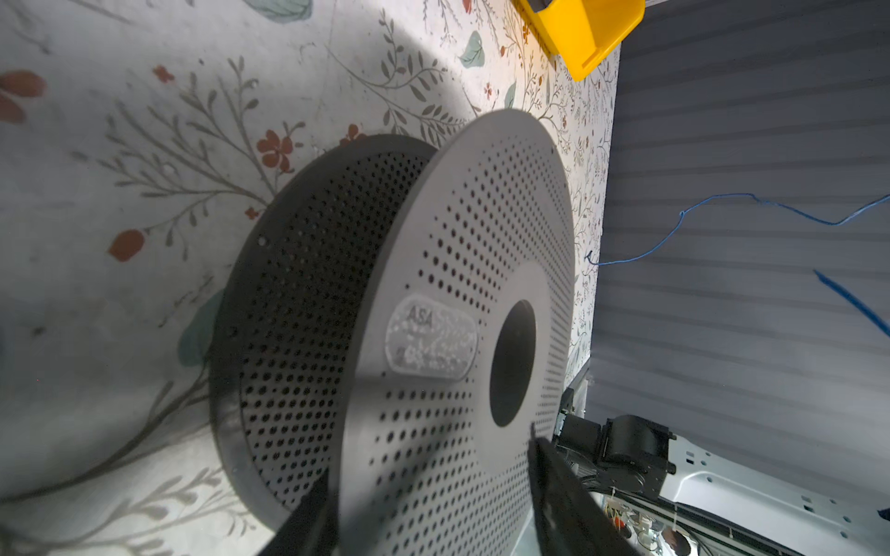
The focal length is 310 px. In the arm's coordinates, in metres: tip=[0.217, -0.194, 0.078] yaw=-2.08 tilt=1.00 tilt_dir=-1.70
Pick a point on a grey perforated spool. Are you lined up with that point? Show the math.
Grey perforated spool: pixel (298, 282)
Where the gripper would land, going straight down: (441, 458)
Offset right in the image ≈ -0.006 m
Offset up in the image ≈ 0.046 m
Image right, in the arm's axes = (cos(yaw), sin(yaw)) = (cos(-2.08), sin(-2.08)) = (-0.487, -0.873)
Image up, in the arm's axes = (-sin(yaw), cos(yaw)) = (0.873, -0.487)
Move = offset right × image right + offset up × image up = -0.006 × (-0.487, -0.873) + 0.046 × (0.873, -0.487) = (0.043, -0.017) m
Target = tip + move = (0.217, -0.194) + (0.043, -0.017) = (0.260, -0.211) m
Length of the move = √(0.043² + (-0.017)²) = 0.046 m
Lined up (within 0.02 m)? 0.046 ≥ 0.02, so no
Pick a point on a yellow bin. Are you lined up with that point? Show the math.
Yellow bin: pixel (582, 28)
Where the gripper would land, going straight down: (441, 458)
Offset right in the image ≈ 0.225 m
Offset up in the image ≈ 0.216 m
Image right, in the arm's axes = (cos(yaw), sin(yaw)) = (cos(-2.08), sin(-2.08)) = (-0.487, -0.873)
Image up, in the arm's axes = (-sin(yaw), cos(yaw)) = (0.873, -0.487)
Move = offset right × image right + offset up × image up = 0.225 × (-0.487, -0.873) + 0.216 × (0.873, -0.487) = (0.079, -0.302) m
Target = tip + move = (0.217, -0.194) + (0.079, -0.302) = (0.296, -0.496) m
Length of the move = √(0.079² + (-0.302)²) = 0.312 m
Lined up (within 0.02 m)? 0.312 ≥ 0.02, so no
